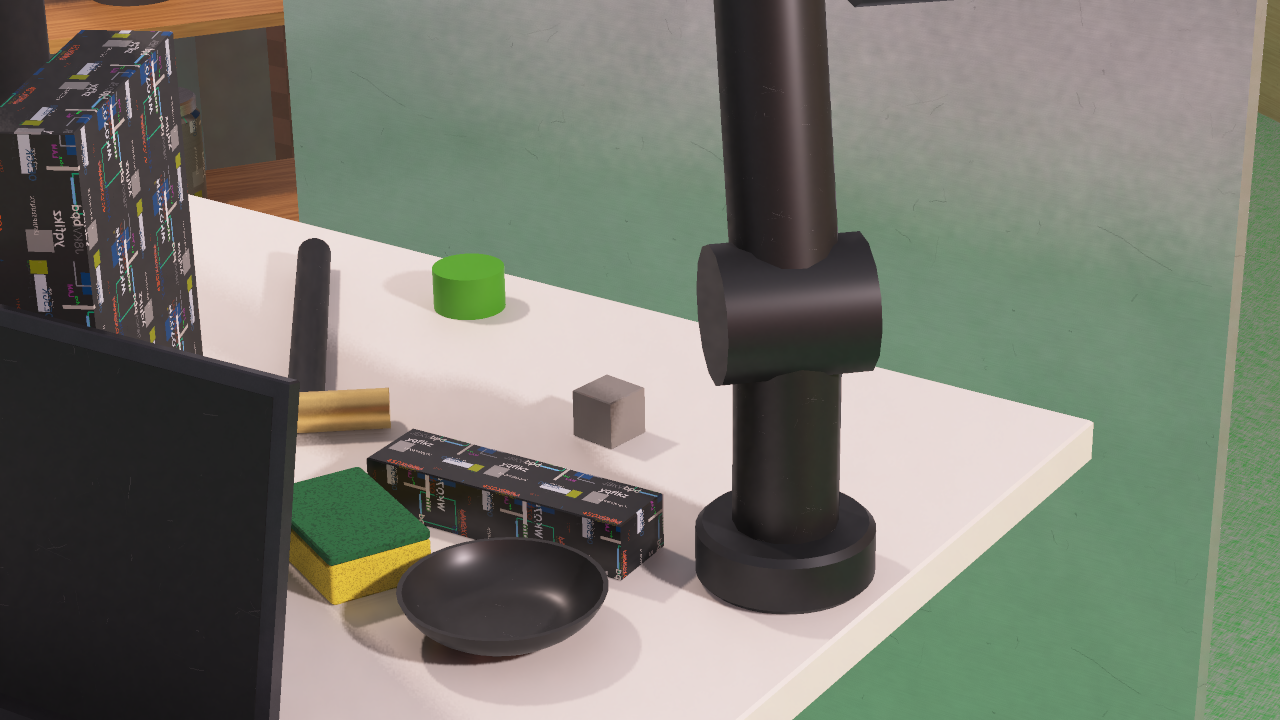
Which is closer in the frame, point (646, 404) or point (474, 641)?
point (474, 641)

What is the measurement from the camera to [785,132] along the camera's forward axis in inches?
53.32

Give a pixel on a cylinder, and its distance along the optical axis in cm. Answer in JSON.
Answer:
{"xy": [468, 286], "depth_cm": 180.3}

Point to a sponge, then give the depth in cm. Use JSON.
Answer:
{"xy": [352, 535], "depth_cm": 144.9}

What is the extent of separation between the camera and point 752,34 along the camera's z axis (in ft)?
4.425

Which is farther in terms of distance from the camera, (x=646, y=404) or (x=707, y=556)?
(x=646, y=404)

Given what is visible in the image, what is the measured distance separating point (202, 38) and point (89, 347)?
1.701 meters

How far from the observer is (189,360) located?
1.217 meters

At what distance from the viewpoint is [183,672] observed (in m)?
1.251

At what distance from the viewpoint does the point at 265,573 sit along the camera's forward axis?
47.81 inches

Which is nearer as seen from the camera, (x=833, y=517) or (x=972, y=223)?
(x=833, y=517)

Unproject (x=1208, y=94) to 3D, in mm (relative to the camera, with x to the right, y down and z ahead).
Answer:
(390, -182, 1743)

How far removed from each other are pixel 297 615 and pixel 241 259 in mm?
555

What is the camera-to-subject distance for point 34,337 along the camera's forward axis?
126.6 centimetres

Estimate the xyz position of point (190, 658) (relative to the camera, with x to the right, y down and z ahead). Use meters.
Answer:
(-0.221, 0.147, 1.247)

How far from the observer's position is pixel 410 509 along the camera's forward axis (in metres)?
1.527

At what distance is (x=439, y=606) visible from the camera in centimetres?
142.2

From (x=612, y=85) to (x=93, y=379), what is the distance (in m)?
0.853

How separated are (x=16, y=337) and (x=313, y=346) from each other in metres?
0.450
